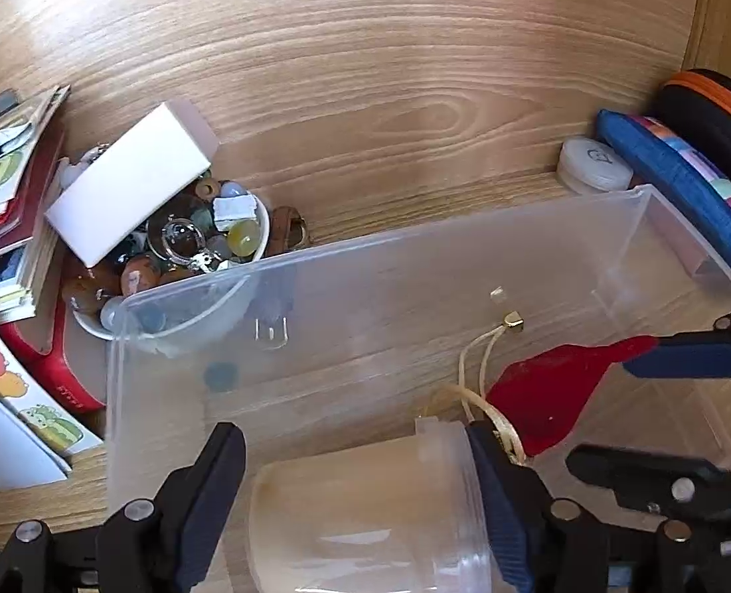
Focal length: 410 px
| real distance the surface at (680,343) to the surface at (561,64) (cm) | 23 |
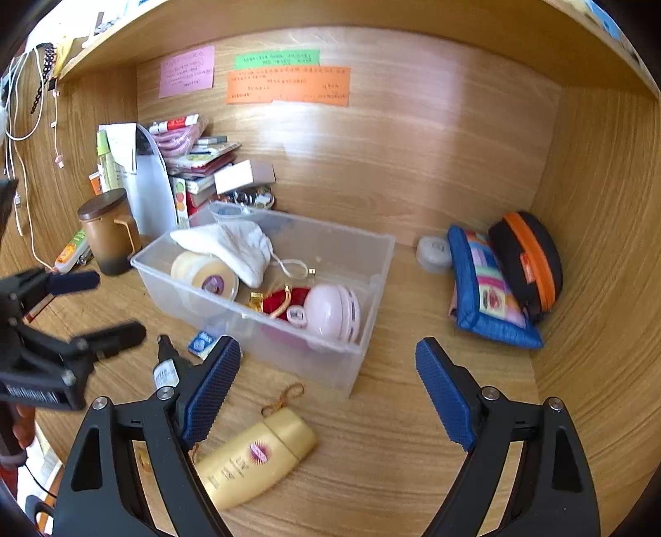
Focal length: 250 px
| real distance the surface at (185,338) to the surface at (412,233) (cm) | 36 |
